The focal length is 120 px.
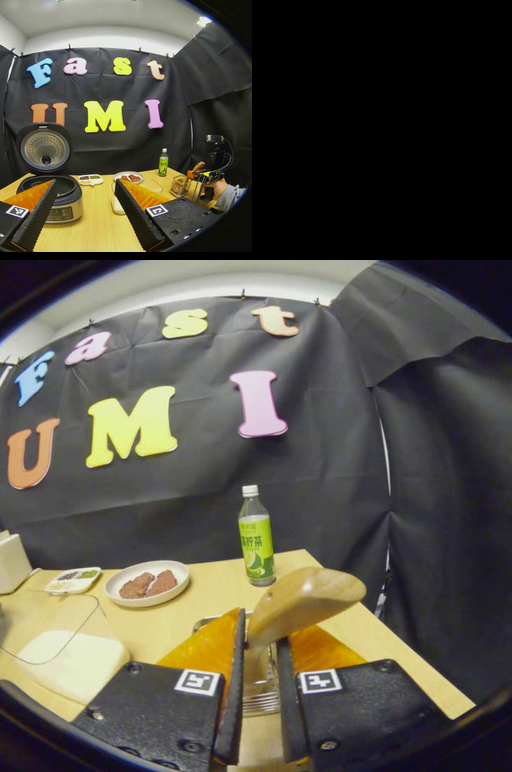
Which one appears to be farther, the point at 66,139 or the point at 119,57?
the point at 119,57

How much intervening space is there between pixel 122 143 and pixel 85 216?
741 millimetres

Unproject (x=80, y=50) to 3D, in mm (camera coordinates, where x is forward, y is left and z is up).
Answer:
(960, 395, 897)

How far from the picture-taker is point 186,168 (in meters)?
1.134

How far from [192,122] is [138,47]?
1142 millimetres

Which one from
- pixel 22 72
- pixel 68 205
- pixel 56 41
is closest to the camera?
pixel 68 205

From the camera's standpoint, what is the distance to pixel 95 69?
3.273 feet

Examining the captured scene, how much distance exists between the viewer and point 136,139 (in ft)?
3.449

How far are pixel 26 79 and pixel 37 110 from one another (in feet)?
1.319

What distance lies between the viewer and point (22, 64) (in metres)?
0.739

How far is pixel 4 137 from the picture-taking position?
631 mm

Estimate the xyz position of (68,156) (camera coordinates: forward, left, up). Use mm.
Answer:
(416, 219, -138)

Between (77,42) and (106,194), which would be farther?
(77,42)

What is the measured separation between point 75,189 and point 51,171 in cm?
13.7

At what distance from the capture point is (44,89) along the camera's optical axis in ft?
2.732

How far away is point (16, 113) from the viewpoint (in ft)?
2.317

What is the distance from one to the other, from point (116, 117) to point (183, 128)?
2.318ft

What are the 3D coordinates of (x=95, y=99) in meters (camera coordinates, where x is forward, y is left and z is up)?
(0.995, 0.249, 0.262)

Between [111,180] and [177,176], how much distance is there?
423mm

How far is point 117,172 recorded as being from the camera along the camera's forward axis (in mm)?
991

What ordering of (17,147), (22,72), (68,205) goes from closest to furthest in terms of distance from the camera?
(68,205) < (17,147) < (22,72)

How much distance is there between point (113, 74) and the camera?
1.056 meters

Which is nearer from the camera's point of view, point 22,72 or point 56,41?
point 22,72
